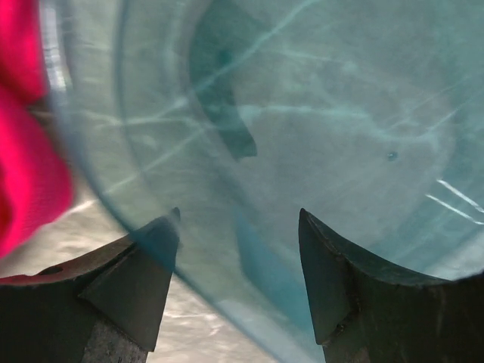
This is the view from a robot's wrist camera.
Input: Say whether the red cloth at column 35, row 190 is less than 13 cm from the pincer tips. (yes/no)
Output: Yes.
